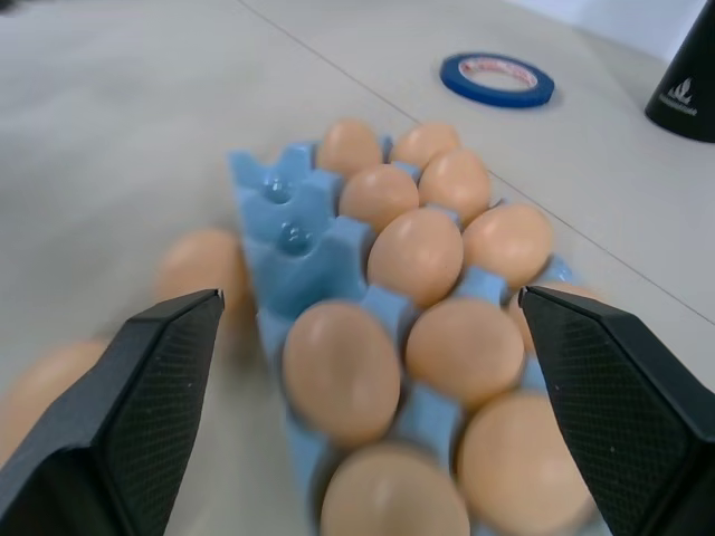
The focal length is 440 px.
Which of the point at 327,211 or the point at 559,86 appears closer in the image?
the point at 327,211

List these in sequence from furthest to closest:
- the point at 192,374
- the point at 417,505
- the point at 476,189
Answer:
the point at 476,189
the point at 417,505
the point at 192,374

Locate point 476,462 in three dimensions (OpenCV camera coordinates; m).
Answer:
(0.038, 0.060, 0.135)

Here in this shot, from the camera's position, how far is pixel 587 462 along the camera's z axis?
0.251 ft

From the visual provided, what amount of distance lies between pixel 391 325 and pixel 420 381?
25 millimetres

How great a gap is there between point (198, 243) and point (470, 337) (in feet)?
0.40

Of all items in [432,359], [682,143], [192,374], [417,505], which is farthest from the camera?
[682,143]

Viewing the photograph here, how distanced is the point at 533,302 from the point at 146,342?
81mm

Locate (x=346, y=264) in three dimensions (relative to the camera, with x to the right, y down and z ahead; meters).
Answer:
(-0.002, -0.002, 0.205)

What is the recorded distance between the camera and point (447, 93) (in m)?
0.42

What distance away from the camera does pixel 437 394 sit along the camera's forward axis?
15.4 cm

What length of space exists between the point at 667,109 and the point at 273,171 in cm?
36.6

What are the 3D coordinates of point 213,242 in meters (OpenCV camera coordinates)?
(-0.062, -0.011, 0.200)

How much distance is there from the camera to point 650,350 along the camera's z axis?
0.224 feet

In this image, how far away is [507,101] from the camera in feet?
1.33

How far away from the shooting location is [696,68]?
38.0 centimetres

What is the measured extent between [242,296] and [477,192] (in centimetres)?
13.5

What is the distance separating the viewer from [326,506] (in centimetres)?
13.2

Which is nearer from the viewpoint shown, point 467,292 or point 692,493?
point 692,493

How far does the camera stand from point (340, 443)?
0.477ft

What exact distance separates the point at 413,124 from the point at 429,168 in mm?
140

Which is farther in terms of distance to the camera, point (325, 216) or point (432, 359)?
point (325, 216)

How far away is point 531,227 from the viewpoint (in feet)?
0.69
